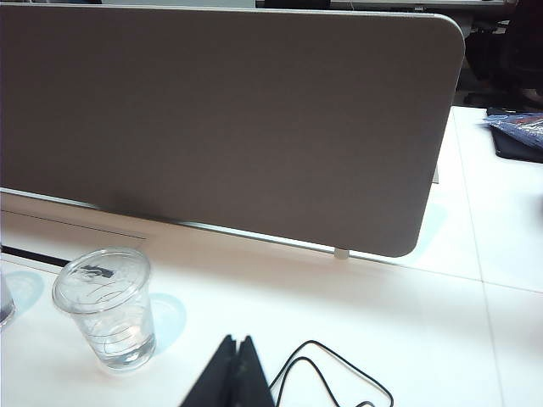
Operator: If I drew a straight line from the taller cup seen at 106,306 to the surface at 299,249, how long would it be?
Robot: 31.4 centimetres.
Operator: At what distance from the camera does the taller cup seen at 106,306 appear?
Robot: 37.6 centimetres.
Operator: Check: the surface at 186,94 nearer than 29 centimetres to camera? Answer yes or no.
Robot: No.
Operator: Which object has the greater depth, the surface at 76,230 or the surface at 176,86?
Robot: The surface at 76,230.
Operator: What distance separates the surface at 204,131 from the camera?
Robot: 53.9 centimetres.
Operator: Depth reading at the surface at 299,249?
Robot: 61.6 centimetres.
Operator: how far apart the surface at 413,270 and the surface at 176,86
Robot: 42.6 centimetres.
